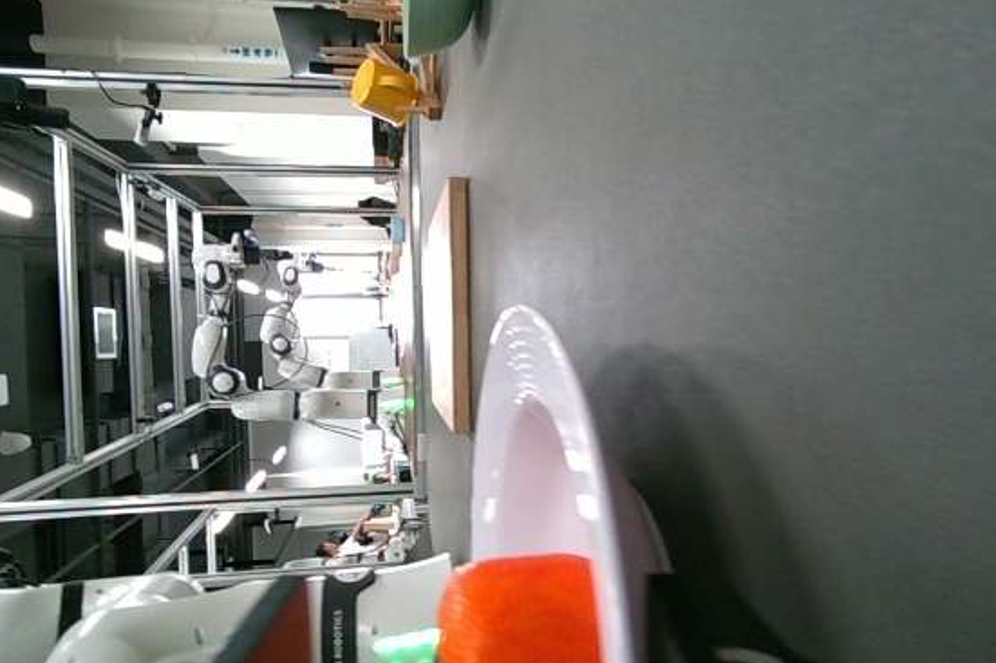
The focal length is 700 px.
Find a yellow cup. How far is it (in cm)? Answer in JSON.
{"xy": [382, 87], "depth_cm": 92.8}
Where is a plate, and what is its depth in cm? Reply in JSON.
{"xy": [546, 494], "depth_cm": 26.8}
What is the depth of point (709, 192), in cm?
16.5
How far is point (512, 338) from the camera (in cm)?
24.3
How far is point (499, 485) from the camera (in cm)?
29.4
